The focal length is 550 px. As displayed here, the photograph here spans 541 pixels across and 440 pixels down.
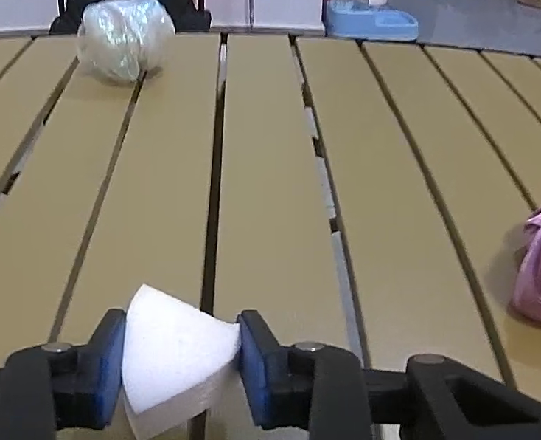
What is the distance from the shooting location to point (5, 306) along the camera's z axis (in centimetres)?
21.4

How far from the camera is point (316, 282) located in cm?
23.9

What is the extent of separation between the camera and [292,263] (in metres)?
0.25

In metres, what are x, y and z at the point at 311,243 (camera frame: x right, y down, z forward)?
(0.019, 0.011, 0.259)

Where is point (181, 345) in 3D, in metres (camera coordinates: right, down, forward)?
(-0.021, 0.031, 0.130)

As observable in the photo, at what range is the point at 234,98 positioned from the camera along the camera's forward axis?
1.218 ft

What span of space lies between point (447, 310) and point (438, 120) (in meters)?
0.18

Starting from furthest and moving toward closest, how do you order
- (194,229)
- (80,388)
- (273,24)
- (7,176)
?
(273,24), (7,176), (194,229), (80,388)

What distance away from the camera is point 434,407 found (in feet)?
0.27

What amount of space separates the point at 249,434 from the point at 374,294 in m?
0.09

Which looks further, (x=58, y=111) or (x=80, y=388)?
(x=58, y=111)

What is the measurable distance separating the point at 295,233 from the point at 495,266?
101 millimetres

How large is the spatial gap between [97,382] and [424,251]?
19.4 centimetres

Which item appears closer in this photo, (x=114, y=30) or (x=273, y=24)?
(x=114, y=30)

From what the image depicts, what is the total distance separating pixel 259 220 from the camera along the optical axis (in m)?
0.27

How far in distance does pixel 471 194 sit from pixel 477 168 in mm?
30

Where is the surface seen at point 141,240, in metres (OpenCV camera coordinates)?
(-0.061, 0.010, 0.254)

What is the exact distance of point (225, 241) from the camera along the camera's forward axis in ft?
0.84

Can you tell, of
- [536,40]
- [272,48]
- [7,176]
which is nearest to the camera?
[7,176]

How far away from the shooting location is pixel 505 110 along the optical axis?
0.39 meters

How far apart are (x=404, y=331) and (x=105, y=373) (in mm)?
146

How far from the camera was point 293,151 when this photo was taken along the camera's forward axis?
0.32m

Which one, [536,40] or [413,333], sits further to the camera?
[536,40]
